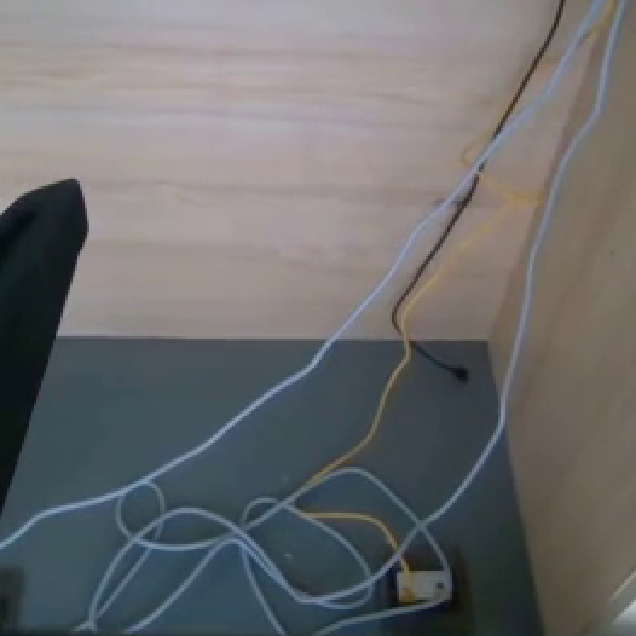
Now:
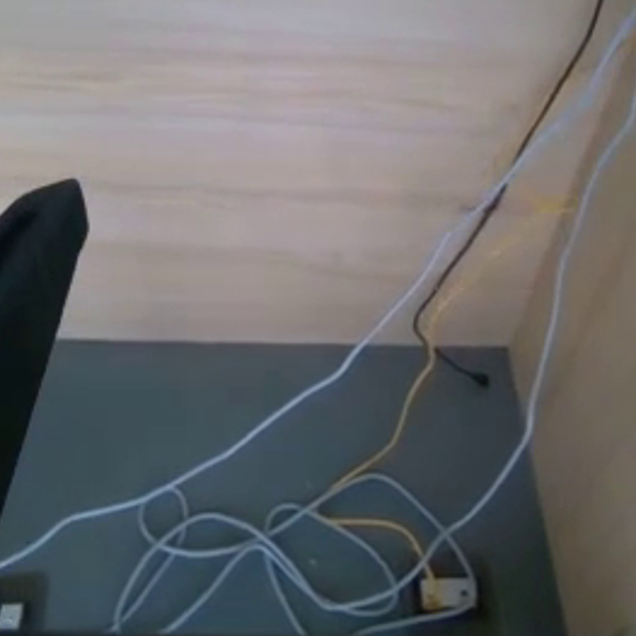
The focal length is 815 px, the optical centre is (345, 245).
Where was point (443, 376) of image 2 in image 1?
[421, 369]
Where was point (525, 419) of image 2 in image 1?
[499, 412]
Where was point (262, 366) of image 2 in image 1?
[241, 361]
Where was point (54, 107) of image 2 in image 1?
[25, 103]
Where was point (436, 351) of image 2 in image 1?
[412, 345]
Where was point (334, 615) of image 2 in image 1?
[309, 608]
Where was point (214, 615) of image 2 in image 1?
[189, 609]
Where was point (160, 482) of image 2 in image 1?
[136, 476]
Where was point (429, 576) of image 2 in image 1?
[404, 569]
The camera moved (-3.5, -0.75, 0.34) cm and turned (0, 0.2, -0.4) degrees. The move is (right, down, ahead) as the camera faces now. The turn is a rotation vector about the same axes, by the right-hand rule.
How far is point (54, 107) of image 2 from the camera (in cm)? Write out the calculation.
In image 1: (25, 103)
Lens distortion: small
Without the rotation = (25, 103) rotated by (0, -0.2, 0.4) degrees = (23, 101)
Disparity in x = 23 − 54 = -31 px
Pixels from centre = 23 − 345 = -322 px
Depth = (focal length × move right − pixels from centre × move ahead) ÷ disparity = (815 × (-3.5) − (-322) × 0.34) ÷ (-31) = (-2852.5 − (-109.48)) ÷ (-31) = -2743.02 ÷ (-31) = 88.5 cm
